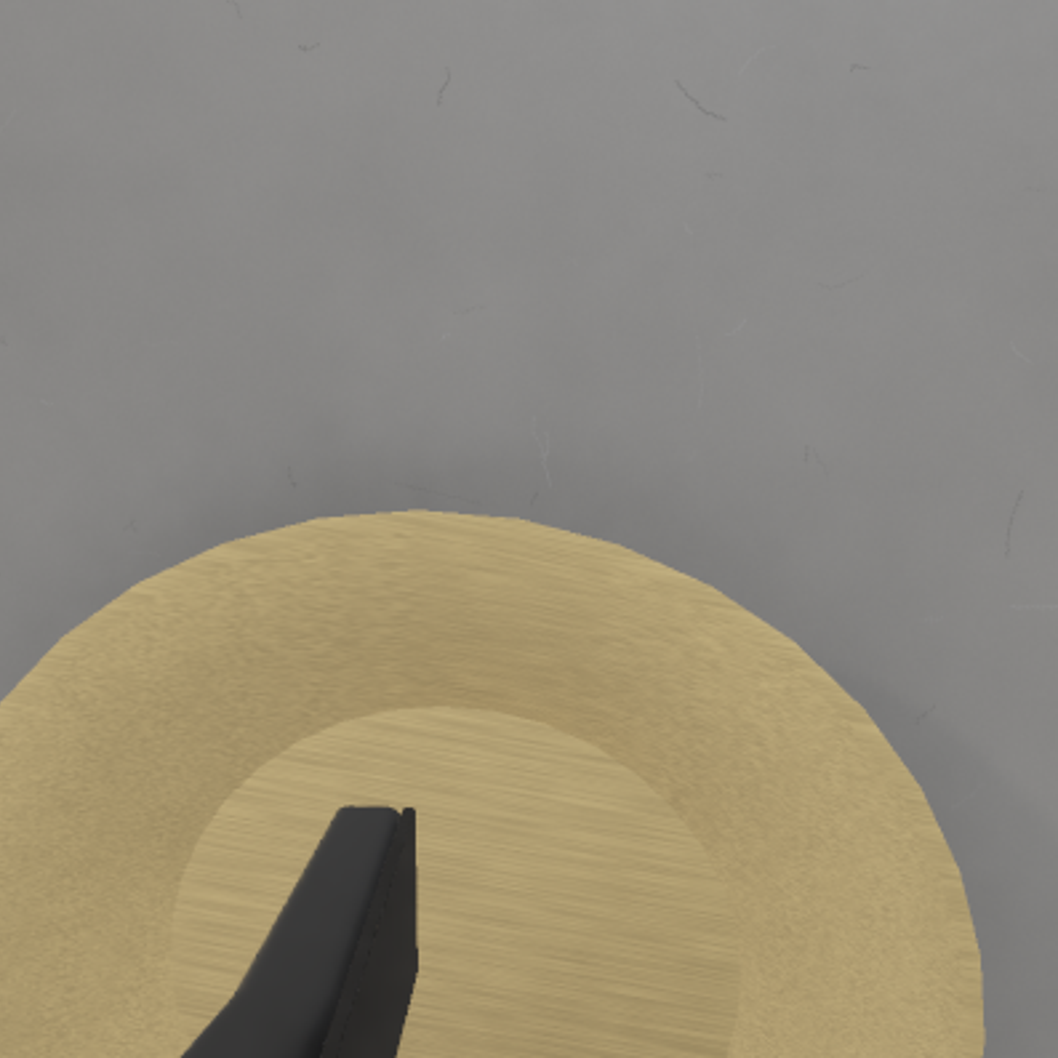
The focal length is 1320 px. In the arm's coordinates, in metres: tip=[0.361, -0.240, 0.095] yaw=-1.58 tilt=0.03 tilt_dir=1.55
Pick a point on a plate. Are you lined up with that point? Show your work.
Plate: at (544, 779)
Where the gripper would land: (722, 604)
Error right in the image ≈ -0.030 m
Error up in the image ≈ -0.040 m
Image right, in the arm's axes = (cos(yaw), sin(yaw)) = (cos(-1.58), sin(-1.58)) = (-0.009, -1.000)
Image up, in the arm's axes = (-sin(yaw), cos(yaw)) = (1.000, -0.009)
Move = error right × image right + error up × image up = -0.030 × (-0.009, -1.000) + (-0.040) × (1.000, -0.009) = (-0.040, 0.030) m
Target = tip + move = (0.361, -0.240) + (-0.040, 0.030) = (0.321, -0.210) m
Length of the move = √((-0.040)² + 0.030²) = 0.050 m
Lined up (within 0.02 m)? 0.050 ≥ 0.02, so no
